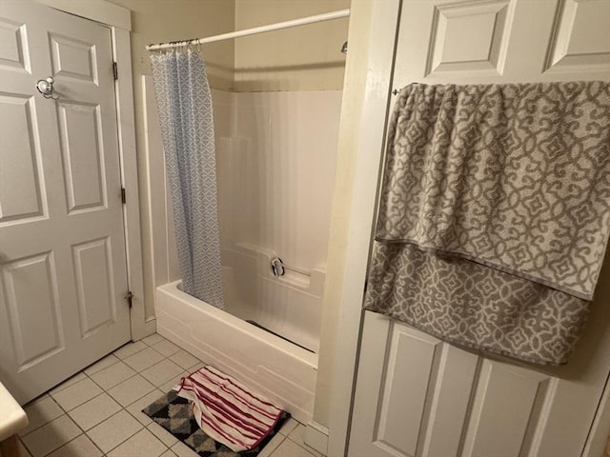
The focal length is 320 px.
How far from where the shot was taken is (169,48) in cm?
181

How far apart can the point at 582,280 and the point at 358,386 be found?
0.89 meters

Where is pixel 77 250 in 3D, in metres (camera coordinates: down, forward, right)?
(0.13, 1.81, -1.27)

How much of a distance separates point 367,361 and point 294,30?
211cm

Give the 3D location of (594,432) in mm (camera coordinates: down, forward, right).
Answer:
(602, 950, 852)

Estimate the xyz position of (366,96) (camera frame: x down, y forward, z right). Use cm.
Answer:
(-46, 112, 21)

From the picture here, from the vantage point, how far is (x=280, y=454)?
152cm

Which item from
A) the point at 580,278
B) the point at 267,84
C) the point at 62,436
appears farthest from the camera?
the point at 267,84

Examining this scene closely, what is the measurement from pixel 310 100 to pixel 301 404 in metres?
1.86

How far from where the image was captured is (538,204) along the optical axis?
2.85ft

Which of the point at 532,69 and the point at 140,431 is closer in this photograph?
the point at 532,69

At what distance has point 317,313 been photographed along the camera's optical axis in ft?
7.50

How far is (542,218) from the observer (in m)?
0.87

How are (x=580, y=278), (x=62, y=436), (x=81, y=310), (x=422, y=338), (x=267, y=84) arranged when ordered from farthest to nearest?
(x=267, y=84) > (x=81, y=310) > (x=62, y=436) > (x=422, y=338) > (x=580, y=278)

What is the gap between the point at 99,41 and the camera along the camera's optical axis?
170cm

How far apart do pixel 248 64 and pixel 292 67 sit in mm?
443

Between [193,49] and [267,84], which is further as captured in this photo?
[267,84]

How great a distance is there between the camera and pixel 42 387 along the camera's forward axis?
1753 millimetres

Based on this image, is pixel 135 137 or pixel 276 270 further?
pixel 276 270

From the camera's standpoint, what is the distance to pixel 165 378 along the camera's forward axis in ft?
6.34

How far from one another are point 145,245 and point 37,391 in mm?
950

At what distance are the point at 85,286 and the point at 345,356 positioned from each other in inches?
61.1

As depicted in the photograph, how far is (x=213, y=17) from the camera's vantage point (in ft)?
7.47
